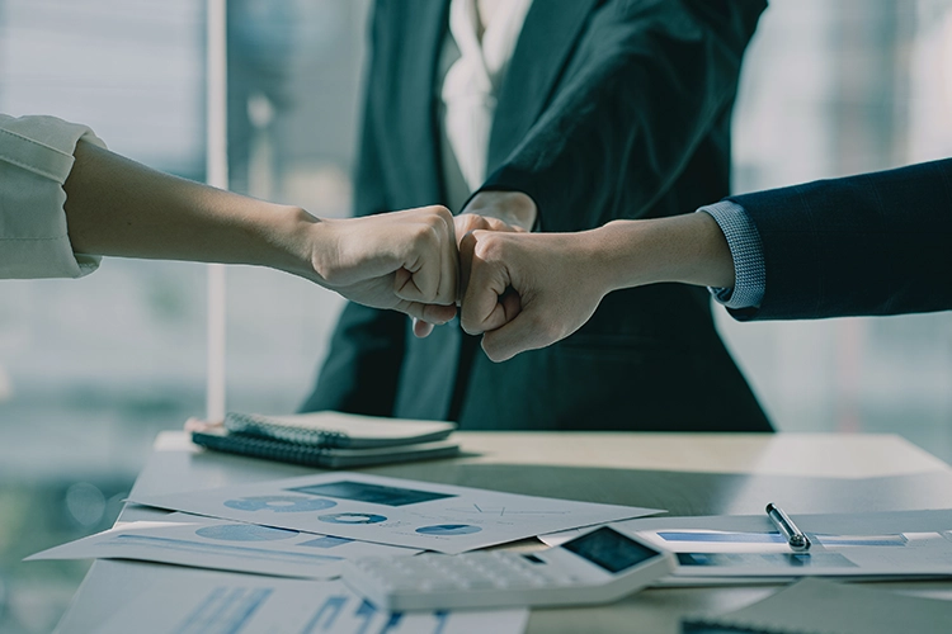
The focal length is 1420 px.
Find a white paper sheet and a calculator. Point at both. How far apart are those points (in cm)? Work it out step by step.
White paper sheet: pixel (392, 511), depth ~ 89.4 cm
Calculator: pixel (513, 576), depth ~ 72.1 cm
Difference in the image plane ~ 7.2 cm
Depth difference = 89.4 - 72.1 = 17.3 cm
Total distance = sqrt(difference in the image plane**2 + depth difference**2) = sqrt(7.2**2 + 17.3**2) = 18.7 cm
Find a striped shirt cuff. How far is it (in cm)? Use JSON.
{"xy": [740, 255], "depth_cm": 96.5}
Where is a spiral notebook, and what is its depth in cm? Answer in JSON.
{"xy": [329, 438], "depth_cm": 108.3}
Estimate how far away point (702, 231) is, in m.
0.979
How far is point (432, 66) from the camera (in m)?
1.394
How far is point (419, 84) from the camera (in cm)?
140.5
